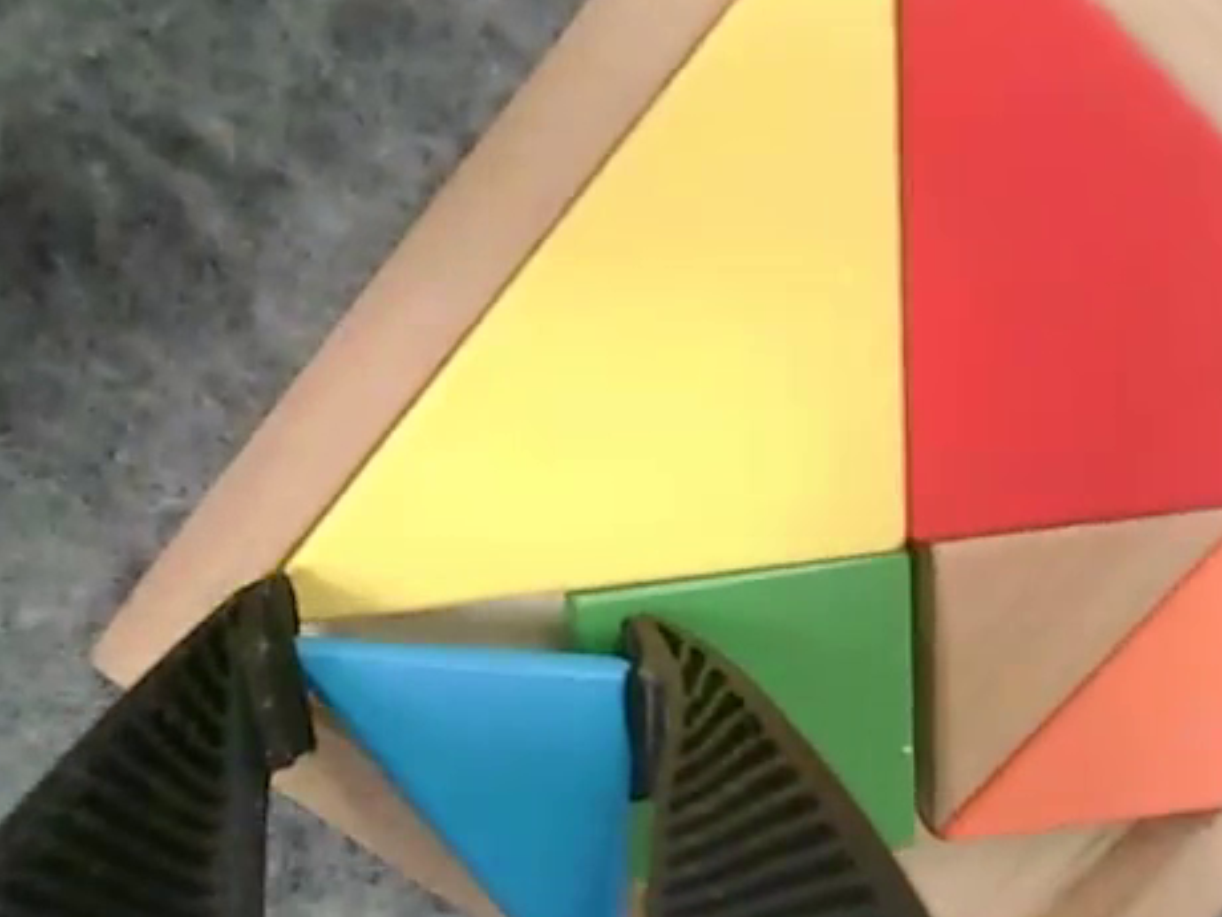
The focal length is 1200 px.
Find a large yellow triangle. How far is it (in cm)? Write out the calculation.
Position in the image: (676, 400)
Edges: (574, 206), (903, 467)
Span in the image = sqrt((903 - 574)^2 + (467 - 206)^2) = 420 px
True span ≈ 4.4 cm
Distance from the camera = focal length * true span / span in the image = 1200 * 4.4 / 420 = 12.6 cm
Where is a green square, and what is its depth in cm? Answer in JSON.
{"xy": [822, 631], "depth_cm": 13.0}
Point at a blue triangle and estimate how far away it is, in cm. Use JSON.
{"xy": [503, 745], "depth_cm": 11.4}
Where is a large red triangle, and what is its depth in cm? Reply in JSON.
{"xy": [1122, 306], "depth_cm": 12.2}
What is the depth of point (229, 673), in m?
0.106
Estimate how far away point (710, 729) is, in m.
0.105
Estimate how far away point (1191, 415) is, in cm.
12.6
